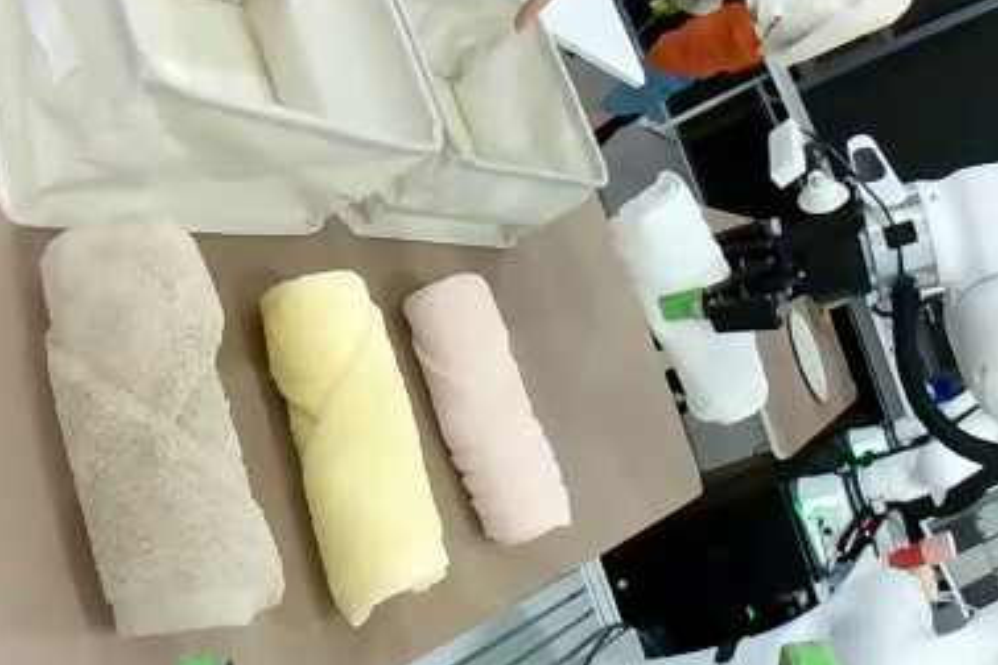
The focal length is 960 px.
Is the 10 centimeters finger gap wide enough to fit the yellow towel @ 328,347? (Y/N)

Y.

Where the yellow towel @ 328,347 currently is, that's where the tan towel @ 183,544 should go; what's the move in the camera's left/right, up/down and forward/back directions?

Right by 4 centimeters, up by 10 centimeters, forward by 16 centimeters.

